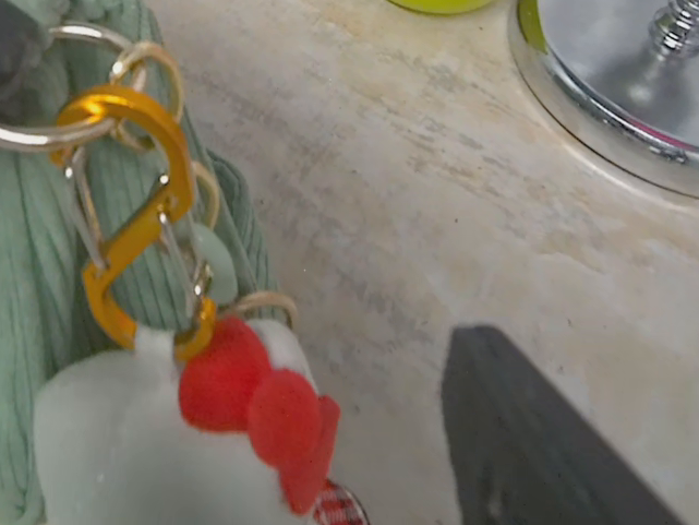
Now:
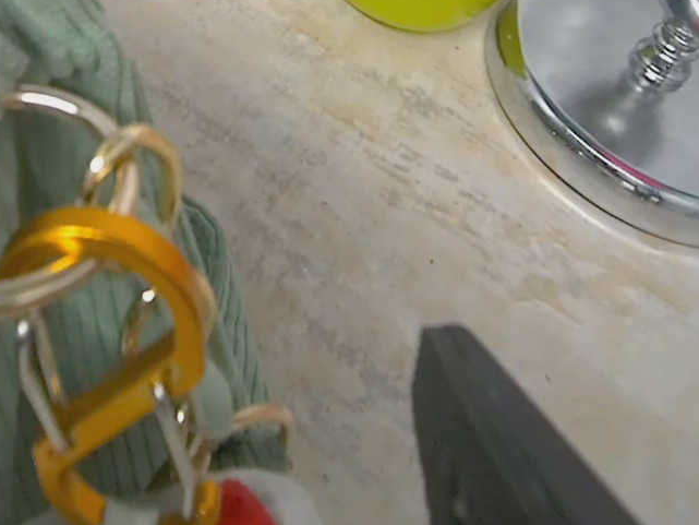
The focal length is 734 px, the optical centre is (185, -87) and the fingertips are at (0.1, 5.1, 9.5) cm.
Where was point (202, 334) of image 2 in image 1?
[189, 174]
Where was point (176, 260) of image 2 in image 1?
[174, 126]
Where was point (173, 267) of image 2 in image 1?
[171, 129]
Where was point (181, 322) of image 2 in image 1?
[173, 162]
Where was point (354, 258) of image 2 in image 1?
[383, 218]
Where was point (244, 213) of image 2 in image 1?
[279, 182]
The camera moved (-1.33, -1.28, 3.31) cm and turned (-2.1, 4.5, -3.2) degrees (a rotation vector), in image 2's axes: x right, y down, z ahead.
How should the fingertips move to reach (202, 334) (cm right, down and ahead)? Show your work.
Same point in image 1: (189, 174)
Lens distortion: small
With the camera's turn undone = (189, 174) rotated by (2.1, -4.5, 3.2) degrees = (118, 143)
Shift in y = 143 - 334 = -191 px
Pixels from centre = 143 - (-87) = 230 px
Depth = (focal length * move down - pixels from centre * move ahead) / shift = (734 * (-1.28) - 230 * 3.31) / (-191) = (-939.52 - 761.3) / (-191) = -1700.82 / (-191) = 8.9 cm
Right of the camera ~ 0.2 cm
Down from the camera ~ 4.7 cm
From the fingertips = (right, down, depth) - fingertips = (0.2, 4.7, 8.9) - (0.1, 5.1, 9.5) = (0.1, -0.4, -0.6) cm
Is that point where the fingertips would close? yes
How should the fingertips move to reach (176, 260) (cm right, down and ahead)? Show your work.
Same point in image 1: (174, 126)
Lens distortion: small
With the camera's turn undone = (174, 126) rotated by (2.1, -4.5, 3.2) degrees = (105, 96)
Shift in y = 96 - 260 = -164 px
Pixels from centre = 96 - (-87) = 183 px
Depth = (focal length * move down - pixels from centre * move ahead) / shift = (734 * (-1.28) - 183 * 3.31) / (-164) = (-939.52 - 605.73) / (-164) = -1545.25 / (-164) = 9.4 cm
Right of the camera ~ -0.1 cm
Down from the camera ~ 4.1 cm
From the fingertips = (right, down, depth) - fingertips = (-0.1, 4.1, 9.4) - (0.1, 5.1, 9.5) = (-0.2, -1.0, -0.1) cm
Is that point where the fingertips would close? yes
